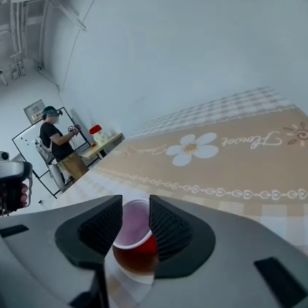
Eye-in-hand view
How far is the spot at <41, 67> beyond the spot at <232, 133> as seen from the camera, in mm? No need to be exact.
903 millimetres
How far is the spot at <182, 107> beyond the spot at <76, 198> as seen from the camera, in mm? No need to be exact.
415 millimetres
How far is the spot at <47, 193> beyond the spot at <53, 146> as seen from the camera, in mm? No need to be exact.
627 millimetres
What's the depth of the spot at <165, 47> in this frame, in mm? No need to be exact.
560 millimetres
